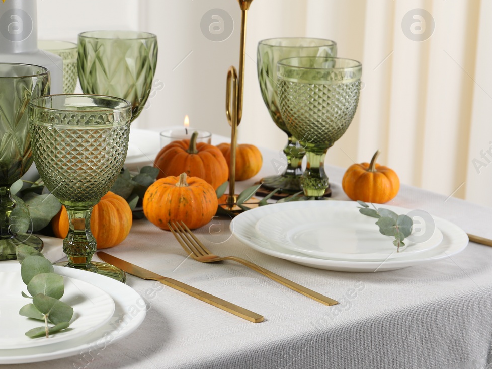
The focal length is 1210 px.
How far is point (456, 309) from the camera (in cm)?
111.2
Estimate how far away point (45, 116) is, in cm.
110.6
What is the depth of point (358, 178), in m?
1.393
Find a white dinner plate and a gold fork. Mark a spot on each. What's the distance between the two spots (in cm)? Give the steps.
White dinner plate: at (55, 350), depth ≈ 96.1 cm
Gold fork: at (209, 257), depth ≈ 118.8 cm
Gap in the image plane ≈ 14.9 cm
Depth gap = 118.8 - 96.1 = 22.7 cm
Total distance = sqrt(gap in the image plane^2 + depth gap^2) = sqrt(14.9^2 + 22.7^2) = 27.2 cm
